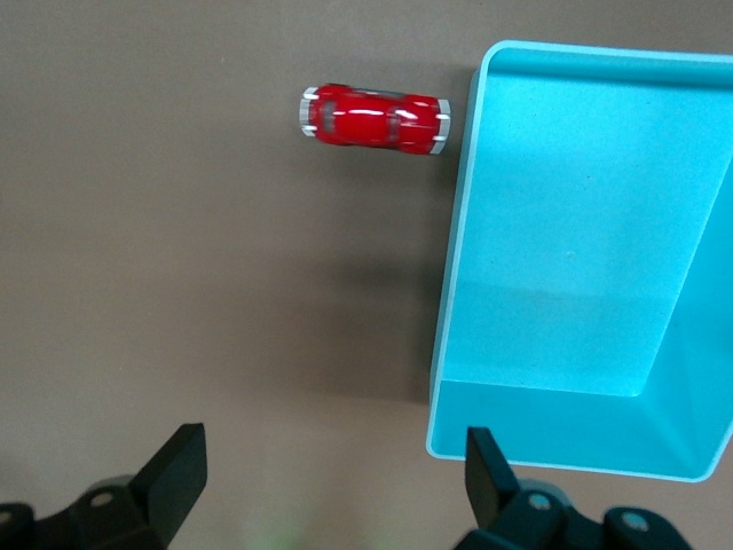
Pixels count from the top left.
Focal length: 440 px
- Along the approach direction, how far is the blue box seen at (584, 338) past the fingertips? I need it in centimetres.
- 27.0 cm.
- Measure how far the red beetle toy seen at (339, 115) sits above or below the gripper's centerline in the wrist view. I need it in centimetres.
- Up 15.9 cm.
- left or right for the blue box
- Right.
- Report the depth value at the red beetle toy. I need it in centimetres.
- 32.5 cm.
- What is the lateral distance, with direction, from the gripper tips to the red beetle toy? I need it in centimetres.
- Left 0.9 cm.
